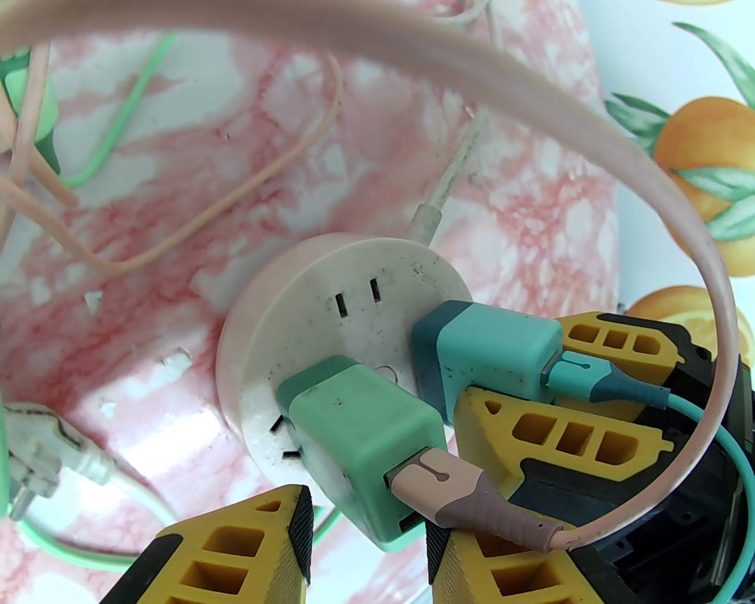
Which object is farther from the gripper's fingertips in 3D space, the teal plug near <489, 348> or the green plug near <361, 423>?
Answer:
teal plug
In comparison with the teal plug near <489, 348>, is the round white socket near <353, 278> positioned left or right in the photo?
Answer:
left
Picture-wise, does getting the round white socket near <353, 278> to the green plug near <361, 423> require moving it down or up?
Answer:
down
